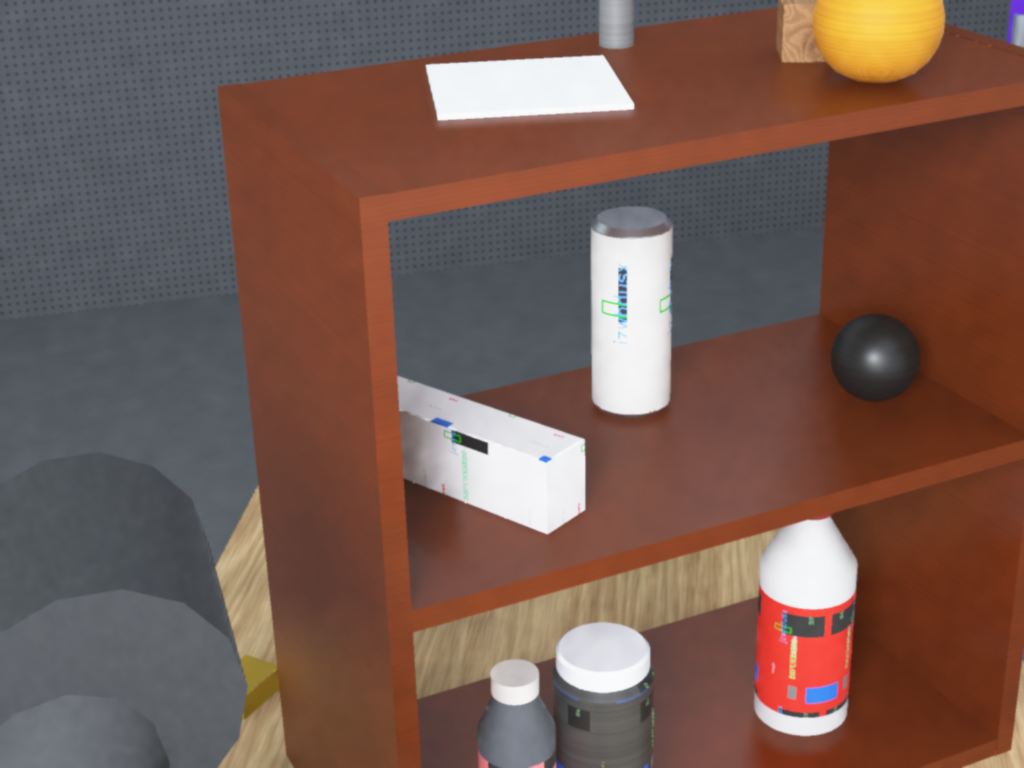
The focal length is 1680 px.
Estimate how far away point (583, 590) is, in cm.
140.6
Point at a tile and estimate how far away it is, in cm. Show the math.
Location: (525, 87)
Opposite edges: (432, 92), (618, 82)
Size in pixels = √((618 − 432)² + (92 − 82)²) = 186 px
Actual size ≈ 10.9 cm
Depth = focal length × actual size / size in pixels = 1680 × 10.9 / 186 = 98.5 cm
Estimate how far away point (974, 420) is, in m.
1.111
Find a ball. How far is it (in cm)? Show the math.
Location: (875, 357)
Opposite edges: (830, 358), (920, 358)
Size in pixels = 920 − 830 = 90 px
Actual size ≈ 5.9 cm
Depth = focal length × actual size / size in pixels = 1680 × 5.9 / 90 = 110.1 cm
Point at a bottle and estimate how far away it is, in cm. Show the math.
Location: (516, 721)
Opposite edges: (483, 713), (549, 713)
Size in pixels = 549 − 483 = 66 px
Actual size ≈ 4.1 cm
Depth = focal length × actual size / size in pixels = 1680 × 4.1 / 66 = 104.4 cm
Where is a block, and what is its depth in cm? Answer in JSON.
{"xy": [796, 32], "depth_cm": 101.4}
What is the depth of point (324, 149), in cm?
88.6
